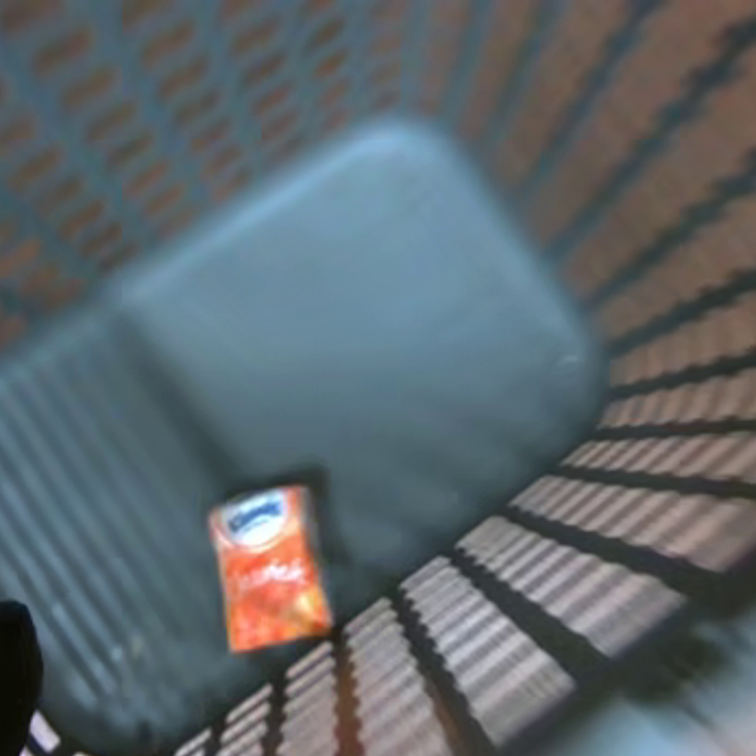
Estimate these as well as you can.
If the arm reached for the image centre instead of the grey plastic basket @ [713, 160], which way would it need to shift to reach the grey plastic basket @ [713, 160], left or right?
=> right
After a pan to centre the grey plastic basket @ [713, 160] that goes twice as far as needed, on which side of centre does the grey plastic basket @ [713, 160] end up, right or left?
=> left
